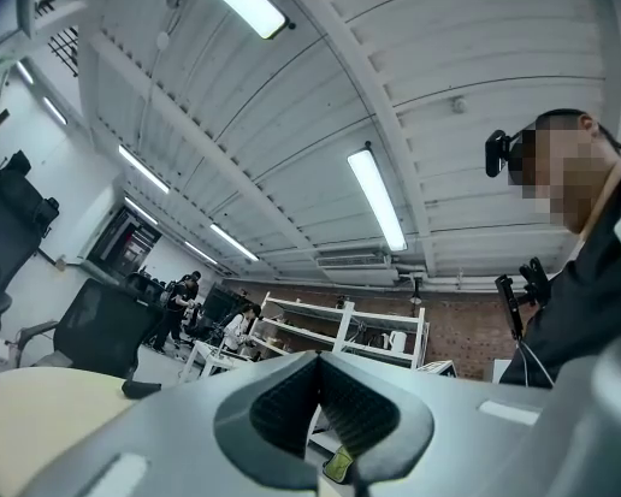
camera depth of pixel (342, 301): 2.61 m
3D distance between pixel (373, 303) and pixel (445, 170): 2.27 m
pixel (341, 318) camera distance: 2.75 m
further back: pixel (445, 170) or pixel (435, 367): pixel (445, 170)
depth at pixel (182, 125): 1.74 m
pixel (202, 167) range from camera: 2.51 m
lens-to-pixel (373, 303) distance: 2.89 m
